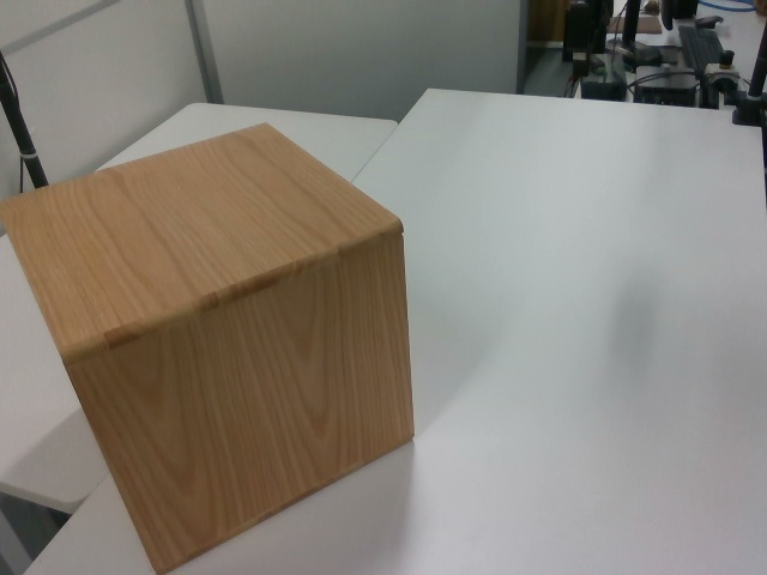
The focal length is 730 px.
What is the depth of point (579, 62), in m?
0.993
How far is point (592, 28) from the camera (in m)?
0.975
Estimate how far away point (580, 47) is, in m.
0.963
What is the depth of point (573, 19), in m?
0.951
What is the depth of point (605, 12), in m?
1.016
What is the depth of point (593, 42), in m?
1.068
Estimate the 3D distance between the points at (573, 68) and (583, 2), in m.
0.088
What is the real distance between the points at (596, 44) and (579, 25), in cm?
13.1
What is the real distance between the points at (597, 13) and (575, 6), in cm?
4.8
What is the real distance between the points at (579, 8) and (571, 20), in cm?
1.8
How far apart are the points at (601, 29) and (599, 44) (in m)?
0.022
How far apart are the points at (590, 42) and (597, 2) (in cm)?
5.2
